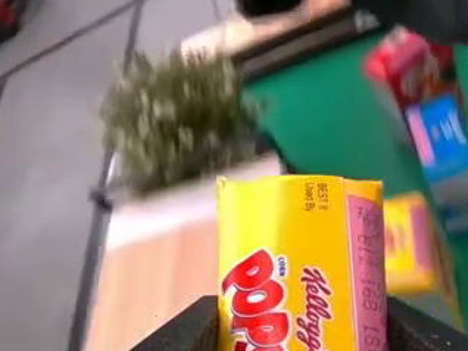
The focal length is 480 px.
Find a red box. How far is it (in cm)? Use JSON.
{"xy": [409, 71], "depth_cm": 44.3}
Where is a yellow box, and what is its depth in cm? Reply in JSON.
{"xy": [420, 266], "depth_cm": 33.7}
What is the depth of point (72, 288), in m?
2.024
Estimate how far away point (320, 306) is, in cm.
8.8
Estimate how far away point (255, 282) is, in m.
0.093
